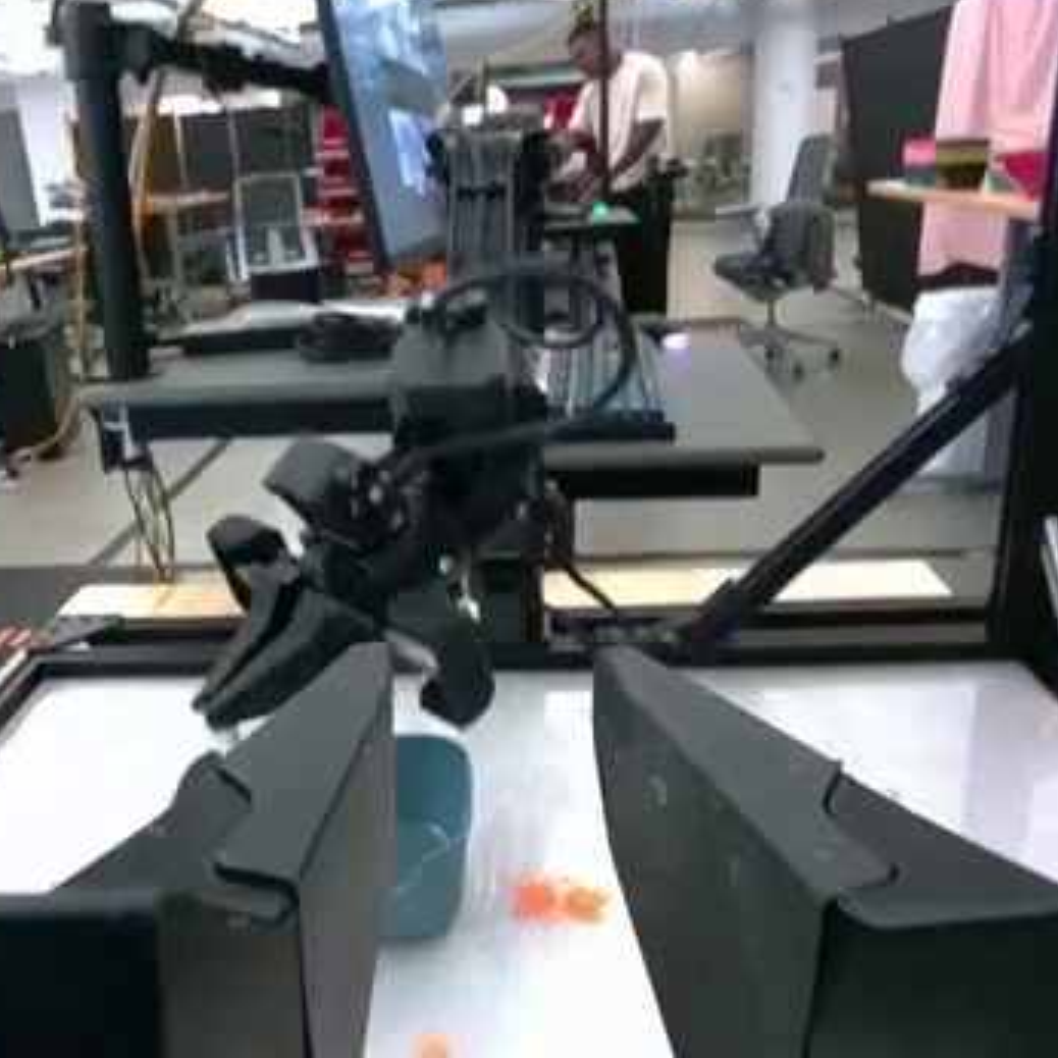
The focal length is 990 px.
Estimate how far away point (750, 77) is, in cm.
495.7
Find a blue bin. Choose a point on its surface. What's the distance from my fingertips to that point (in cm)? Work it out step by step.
Where the fingertips would meet: at (498, 690), depth ≈ 11.0 cm
Blue bin: at (435, 765), depth ≈ 54.2 cm
Ahead = object depth - fingertip depth = 54.2 - 11.0 = 43.2 cm
Right of the fingertips ≈ 0.6 cm
Down from the fingertips ≈ 11.7 cm
Total distance = sqrt(ahead^2 + right^2 + down^2) = sqrt(43.2^2 + 0.6^2 + 11.7^2) = 44.8 cm
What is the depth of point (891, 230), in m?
4.697
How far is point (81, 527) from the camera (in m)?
3.583
